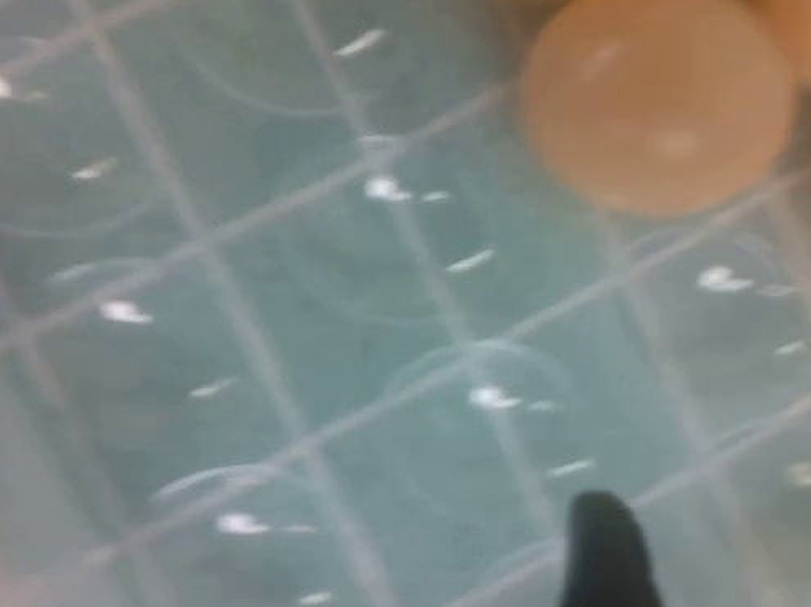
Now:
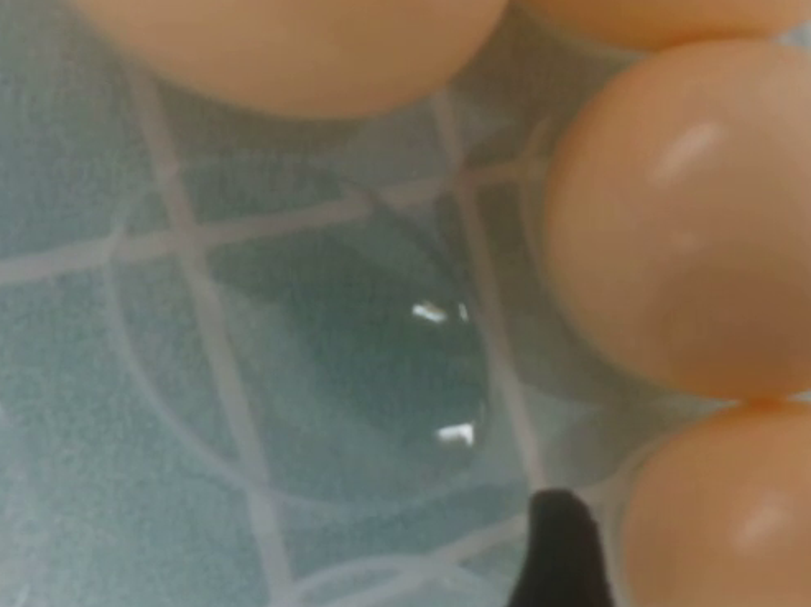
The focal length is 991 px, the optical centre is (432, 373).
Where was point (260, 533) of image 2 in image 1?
[685, 417]
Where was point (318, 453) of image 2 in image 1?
[707, 370]
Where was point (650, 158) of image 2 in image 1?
out of view
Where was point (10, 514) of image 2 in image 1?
[567, 427]
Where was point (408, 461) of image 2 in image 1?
[759, 364]
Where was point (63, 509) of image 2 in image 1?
[589, 421]
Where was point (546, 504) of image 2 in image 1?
on the gripper
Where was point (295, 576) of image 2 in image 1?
[707, 437]
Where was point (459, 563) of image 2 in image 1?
[800, 415]
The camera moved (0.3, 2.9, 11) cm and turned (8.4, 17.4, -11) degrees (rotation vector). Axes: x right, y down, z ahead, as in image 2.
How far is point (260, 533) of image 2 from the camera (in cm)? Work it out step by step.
Match in image 1: (685, 417)
Lens distortion: small
Without the rotation = (685, 417) rotated by (-8.4, -17.4, 11) degrees = (355, 580)
Parallax in x = 355 − 260 = 95 px
Pixels from centre = 355 − 432 = -77 px
Depth = (focal length × move right − pixels from centre × move ahead) / parallax = (991 × 0.3 − (-77) × 11) / 95 = (297.3 − (-847)) / 95 = 1144.3 / 95 = 12.0 cm
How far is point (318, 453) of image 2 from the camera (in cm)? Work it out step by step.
Match in image 1: (707, 370)
Lens distortion: small
Without the rotation = (707, 370) rotated by (-8.4, -17.4, 11) degrees = (384, 537)
Parallax in y = 537 − 453 = 84 px
Pixels from centre = 537 − 373 = 164 px
Depth = (focal length × move down − pixels from centre × move ahead) / parallax = (991 × 2.9 − 164 × 11) / 84 = (2873.9 − 1804) / 84 = 1069.9 / 84 = 12.7 cm
